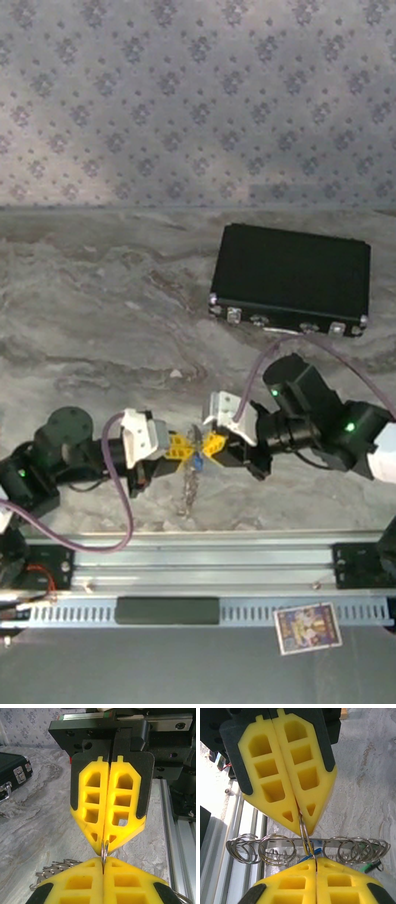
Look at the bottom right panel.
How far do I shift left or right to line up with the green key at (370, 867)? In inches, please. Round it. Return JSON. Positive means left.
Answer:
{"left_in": -3}
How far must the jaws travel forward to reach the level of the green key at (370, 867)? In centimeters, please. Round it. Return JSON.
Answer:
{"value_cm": 9}
